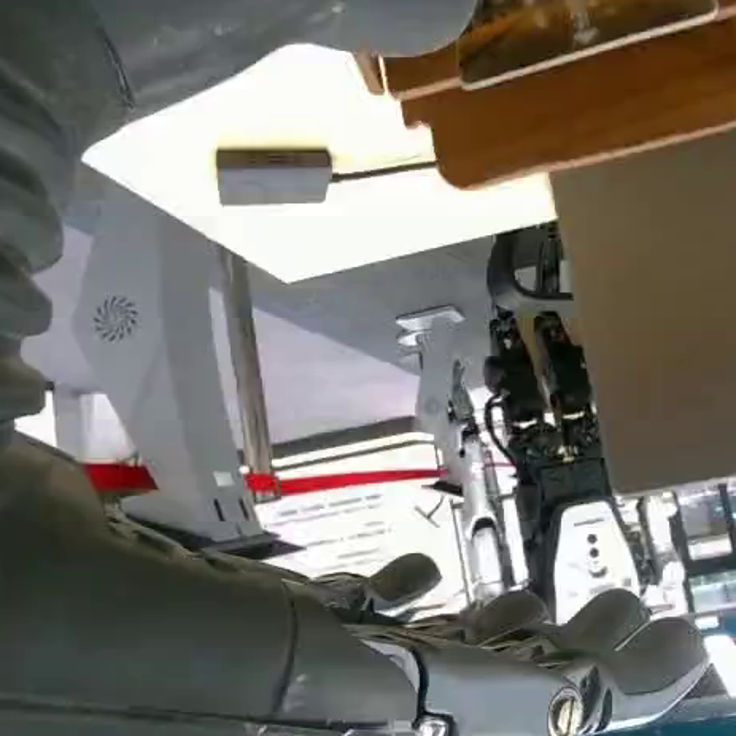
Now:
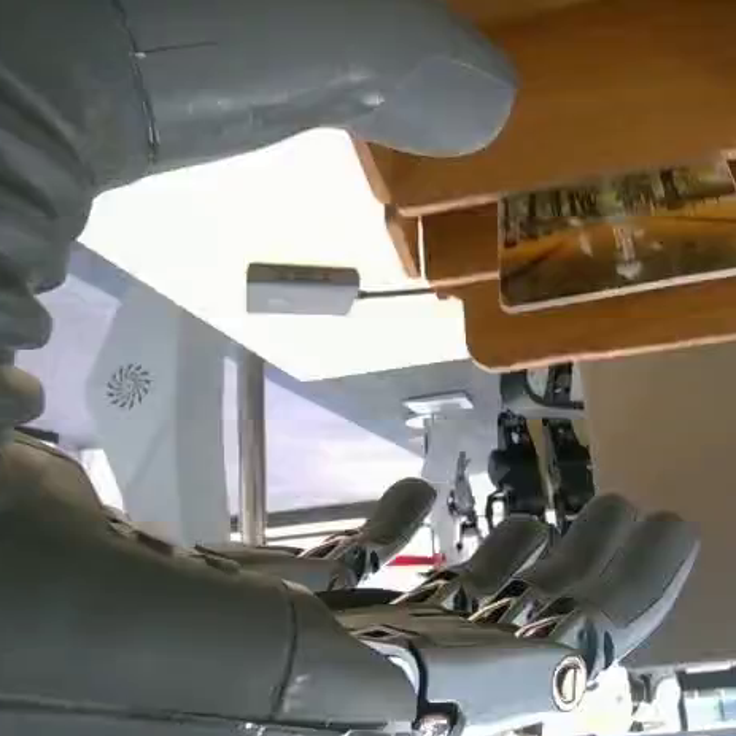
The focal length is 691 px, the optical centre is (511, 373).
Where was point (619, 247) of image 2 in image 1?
[574, 18]
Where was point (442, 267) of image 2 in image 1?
[406, 78]
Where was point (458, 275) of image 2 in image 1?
[423, 84]
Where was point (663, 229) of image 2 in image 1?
out of view
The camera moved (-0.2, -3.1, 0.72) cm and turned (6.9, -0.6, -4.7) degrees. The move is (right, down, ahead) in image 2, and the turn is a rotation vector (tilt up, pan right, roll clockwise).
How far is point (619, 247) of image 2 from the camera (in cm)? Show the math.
In image 1: (574, 18)
Lens distortion: small
Corrected for the turn = (574, 18) rotated by (-6.9, 0.6, 4.7) degrees = (602, 123)
Disparity in y = 123 - 247 = -124 px
Pixels from centre = 123 - 373 = -250 px
Depth = (focal length * move down - pixels from centre * move ahead) / disparity = (691 * (-3.1) - (-250) * 0.72) / (-124) = (-2142.1 - (-180)) / (-124) = -1962.1 / (-124) = 15.8 cm
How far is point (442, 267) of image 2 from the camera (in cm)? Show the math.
In image 1: (406, 78)
Lens distortion: small
Corrected for the turn = (406, 78) rotated by (-6.9, 0.6, 4.7) degrees = (438, 165)
Disparity in y = 165 - 267 = -102 px
Pixels from centre = 165 - 373 = -208 px
Depth = (focal length * move down - pixels from centre * move ahead) / disparity = (691 * (-3.1) - (-208) * 0.72) / (-102) = (-2142.1 - (-149.76)) / (-102) = -1992.34 / (-102) = 19.5 cm
